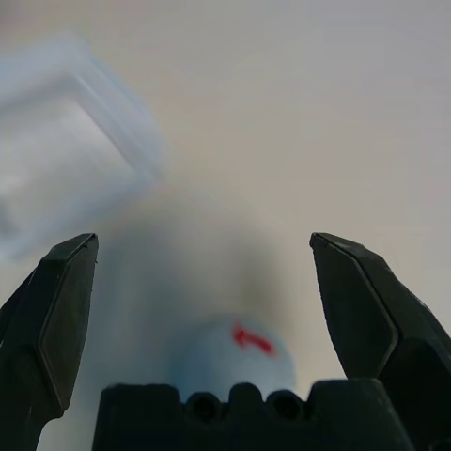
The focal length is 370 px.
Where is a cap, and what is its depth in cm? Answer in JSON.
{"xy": [229, 363], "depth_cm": 18.0}
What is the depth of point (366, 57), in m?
0.299
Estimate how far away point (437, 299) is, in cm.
19.3
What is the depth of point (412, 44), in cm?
30.5
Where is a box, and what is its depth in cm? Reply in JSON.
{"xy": [34, 141], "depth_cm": 26.1}
